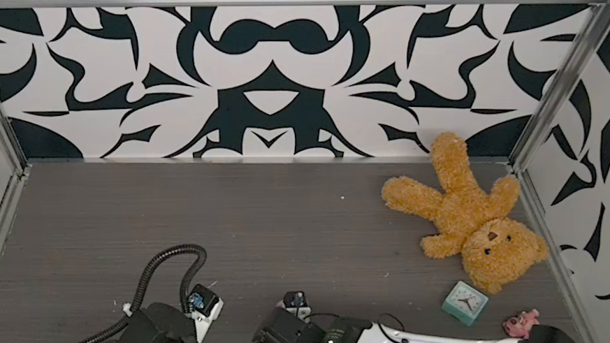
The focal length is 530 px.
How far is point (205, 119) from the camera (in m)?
1.20
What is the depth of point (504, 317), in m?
0.98
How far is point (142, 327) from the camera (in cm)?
55.2
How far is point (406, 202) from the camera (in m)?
1.10
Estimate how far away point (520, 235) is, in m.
0.98
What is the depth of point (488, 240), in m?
0.98
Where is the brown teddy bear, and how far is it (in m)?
(498, 249), 0.981 m
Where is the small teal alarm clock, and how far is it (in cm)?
(463, 300), 99.1 cm
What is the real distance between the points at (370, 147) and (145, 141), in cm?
53.8
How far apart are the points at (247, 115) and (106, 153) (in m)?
0.36
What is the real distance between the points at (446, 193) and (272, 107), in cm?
41.5
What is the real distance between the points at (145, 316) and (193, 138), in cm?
74.3
